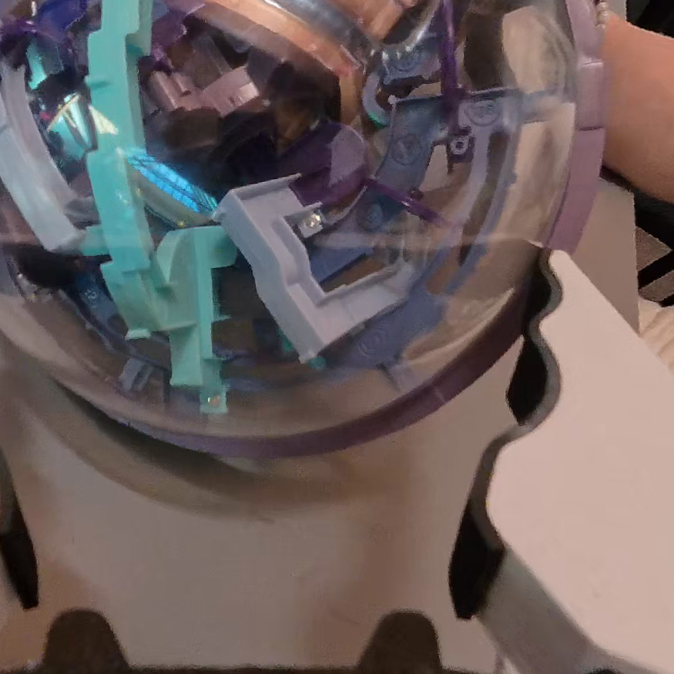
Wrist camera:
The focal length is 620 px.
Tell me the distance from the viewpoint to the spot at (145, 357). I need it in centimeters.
11.6 centimeters.
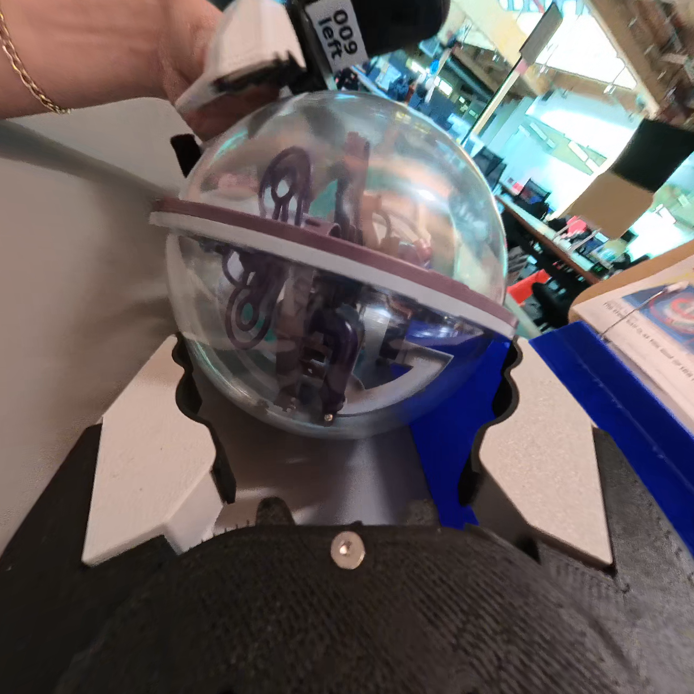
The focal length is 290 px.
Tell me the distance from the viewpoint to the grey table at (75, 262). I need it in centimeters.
17.7 centimeters.
